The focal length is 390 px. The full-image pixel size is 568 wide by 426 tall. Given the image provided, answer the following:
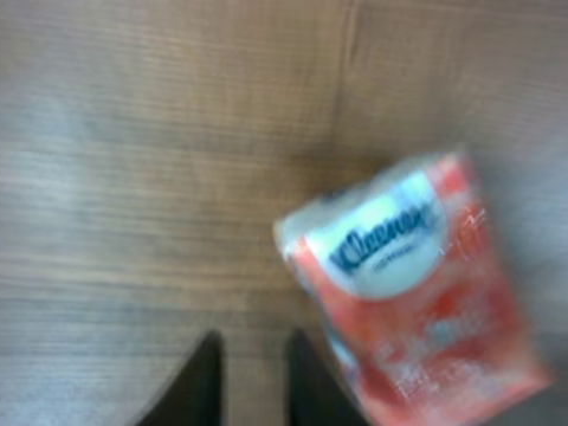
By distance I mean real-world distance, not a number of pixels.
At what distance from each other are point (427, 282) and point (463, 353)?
0.075 feet

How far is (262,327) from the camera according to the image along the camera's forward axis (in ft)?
0.412

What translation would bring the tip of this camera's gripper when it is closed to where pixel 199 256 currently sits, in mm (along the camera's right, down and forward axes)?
(-19, -20, 24)

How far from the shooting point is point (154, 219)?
0.115m

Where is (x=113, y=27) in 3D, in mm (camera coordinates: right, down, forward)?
(-49, -53, 106)

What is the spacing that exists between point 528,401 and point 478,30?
0.436ft

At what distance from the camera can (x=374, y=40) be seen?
0.393ft

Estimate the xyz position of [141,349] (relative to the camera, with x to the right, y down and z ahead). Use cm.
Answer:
(-4.6, 4.4, 12.0)

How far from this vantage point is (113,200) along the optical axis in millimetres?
112

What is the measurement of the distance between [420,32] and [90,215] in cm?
11.6

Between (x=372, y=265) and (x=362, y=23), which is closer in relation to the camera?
(x=372, y=265)

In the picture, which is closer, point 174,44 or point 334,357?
point 174,44

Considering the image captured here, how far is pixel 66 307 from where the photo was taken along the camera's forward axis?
0.114m

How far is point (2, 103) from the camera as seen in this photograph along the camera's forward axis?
0.340 feet

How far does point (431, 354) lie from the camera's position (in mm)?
99

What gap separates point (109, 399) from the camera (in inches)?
4.72

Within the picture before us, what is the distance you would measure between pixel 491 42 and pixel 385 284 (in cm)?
8.9

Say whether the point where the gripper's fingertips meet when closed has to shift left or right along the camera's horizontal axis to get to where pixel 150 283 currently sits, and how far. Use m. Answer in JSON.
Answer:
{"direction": "left", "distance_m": 0.034}

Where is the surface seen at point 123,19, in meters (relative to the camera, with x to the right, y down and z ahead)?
(-0.046, -0.056, 0.107)

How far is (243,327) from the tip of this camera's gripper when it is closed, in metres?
0.030

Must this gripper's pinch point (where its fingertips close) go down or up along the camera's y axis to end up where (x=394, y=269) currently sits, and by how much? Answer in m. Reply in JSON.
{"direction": "up", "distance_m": 0.020}

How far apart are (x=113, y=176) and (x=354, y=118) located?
0.249ft

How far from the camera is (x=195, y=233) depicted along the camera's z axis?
118mm

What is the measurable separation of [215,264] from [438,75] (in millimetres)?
92
